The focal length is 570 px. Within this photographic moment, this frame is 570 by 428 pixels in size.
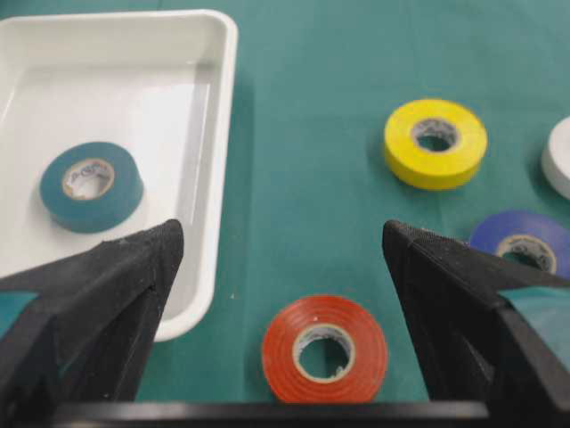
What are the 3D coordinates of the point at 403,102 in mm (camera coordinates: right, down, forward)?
(104, -89, 468)

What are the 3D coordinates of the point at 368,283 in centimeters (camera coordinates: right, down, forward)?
(6.1, 4.9, 37.9)

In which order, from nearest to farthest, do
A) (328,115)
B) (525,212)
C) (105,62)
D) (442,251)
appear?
(442,251) < (525,212) < (328,115) < (105,62)

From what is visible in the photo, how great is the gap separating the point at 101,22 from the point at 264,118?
0.541 ft

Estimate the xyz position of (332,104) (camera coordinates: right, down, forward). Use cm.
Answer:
(4.7, -8.7, 47.1)

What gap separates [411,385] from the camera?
340 mm

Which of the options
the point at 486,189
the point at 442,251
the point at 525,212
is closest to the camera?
the point at 442,251

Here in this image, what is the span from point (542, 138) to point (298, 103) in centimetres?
19.4

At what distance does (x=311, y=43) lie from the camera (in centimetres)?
51.4

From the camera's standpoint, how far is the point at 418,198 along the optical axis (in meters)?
0.41

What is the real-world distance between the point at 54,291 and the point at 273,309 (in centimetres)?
27.7

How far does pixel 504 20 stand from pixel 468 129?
160 mm

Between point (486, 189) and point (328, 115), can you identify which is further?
point (328, 115)

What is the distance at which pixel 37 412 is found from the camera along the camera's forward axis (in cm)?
8.6

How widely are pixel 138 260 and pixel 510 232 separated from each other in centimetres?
30.9

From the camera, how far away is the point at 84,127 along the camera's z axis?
1.542ft

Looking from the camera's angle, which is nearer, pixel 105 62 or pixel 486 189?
pixel 486 189

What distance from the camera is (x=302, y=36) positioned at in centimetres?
52.0

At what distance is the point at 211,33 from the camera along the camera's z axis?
485 millimetres

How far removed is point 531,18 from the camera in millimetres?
517

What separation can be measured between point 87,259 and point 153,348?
255mm

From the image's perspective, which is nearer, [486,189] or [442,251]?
[442,251]

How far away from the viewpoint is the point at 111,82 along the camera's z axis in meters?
0.50
